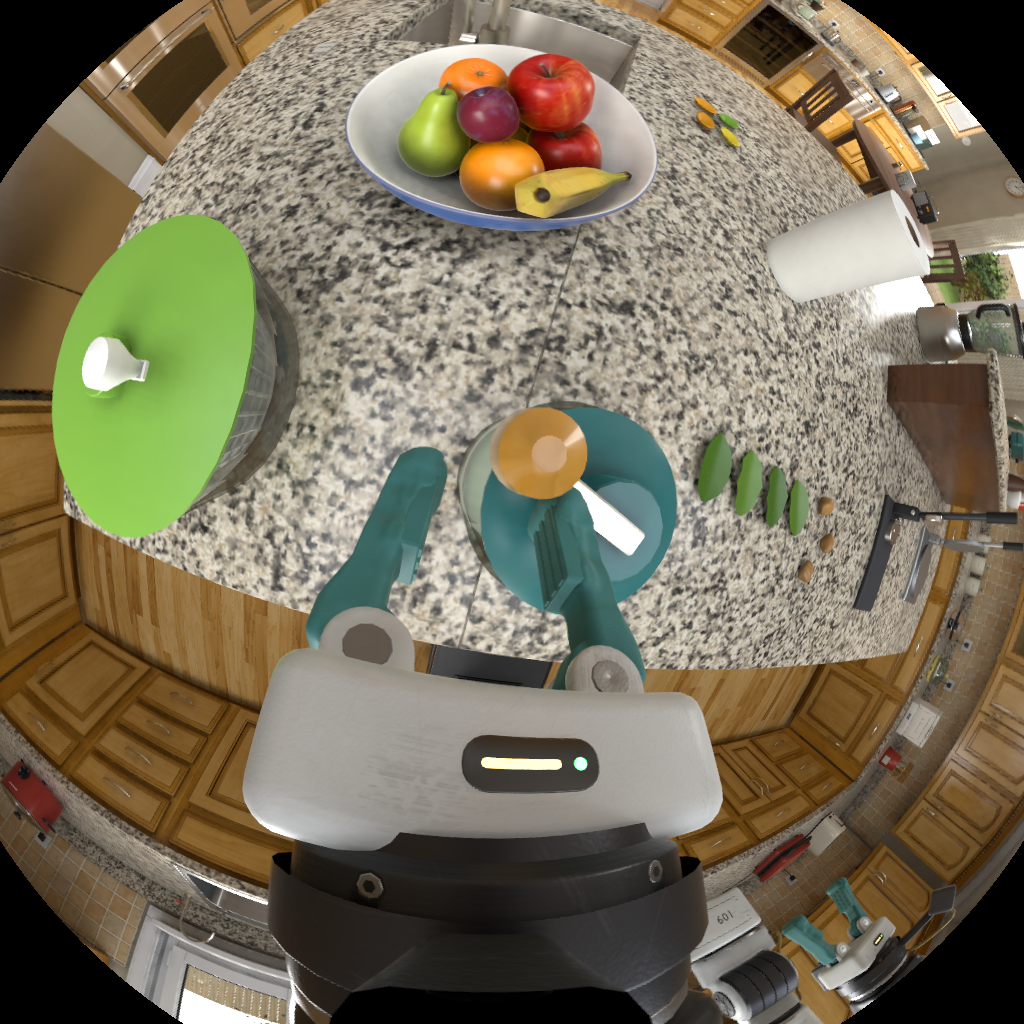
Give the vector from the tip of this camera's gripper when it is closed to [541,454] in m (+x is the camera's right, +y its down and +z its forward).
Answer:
(0.015, -0.009, -0.026)

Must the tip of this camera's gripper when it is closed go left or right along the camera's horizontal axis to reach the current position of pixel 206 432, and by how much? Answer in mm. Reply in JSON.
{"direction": "left", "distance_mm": 179}

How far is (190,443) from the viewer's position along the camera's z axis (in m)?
0.163

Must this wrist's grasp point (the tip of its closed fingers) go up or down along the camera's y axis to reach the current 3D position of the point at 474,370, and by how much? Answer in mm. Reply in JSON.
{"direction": "up", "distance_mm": 124}

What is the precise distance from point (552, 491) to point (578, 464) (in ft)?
0.035

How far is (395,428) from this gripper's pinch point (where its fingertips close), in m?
0.226

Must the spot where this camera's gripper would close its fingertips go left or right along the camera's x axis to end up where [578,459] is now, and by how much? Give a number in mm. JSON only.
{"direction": "right", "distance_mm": 26}

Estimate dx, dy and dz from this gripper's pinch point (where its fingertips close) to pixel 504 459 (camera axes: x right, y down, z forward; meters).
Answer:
(0.005, -0.008, -0.024)

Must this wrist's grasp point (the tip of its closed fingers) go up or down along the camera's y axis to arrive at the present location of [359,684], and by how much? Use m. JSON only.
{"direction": "down", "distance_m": 0.028}

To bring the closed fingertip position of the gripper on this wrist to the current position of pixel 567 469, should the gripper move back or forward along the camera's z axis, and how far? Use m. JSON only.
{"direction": "back", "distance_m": 0.023}

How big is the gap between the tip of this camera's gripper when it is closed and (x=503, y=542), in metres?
0.064

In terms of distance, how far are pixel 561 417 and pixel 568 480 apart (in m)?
0.018

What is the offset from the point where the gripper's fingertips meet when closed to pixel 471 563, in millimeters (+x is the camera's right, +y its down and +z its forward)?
(-32, 56, 229)

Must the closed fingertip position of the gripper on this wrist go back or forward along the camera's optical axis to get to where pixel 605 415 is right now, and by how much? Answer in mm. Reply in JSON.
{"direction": "forward", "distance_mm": 60}

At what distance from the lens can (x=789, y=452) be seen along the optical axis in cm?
40.9

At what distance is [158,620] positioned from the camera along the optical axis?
3.535 feet

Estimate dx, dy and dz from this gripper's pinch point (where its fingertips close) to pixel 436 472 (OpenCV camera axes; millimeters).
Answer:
(-15, -6, -18)

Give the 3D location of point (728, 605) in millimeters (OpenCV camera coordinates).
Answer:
(297, 128, 432)

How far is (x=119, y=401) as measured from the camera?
0.450ft

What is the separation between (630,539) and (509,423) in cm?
8.2
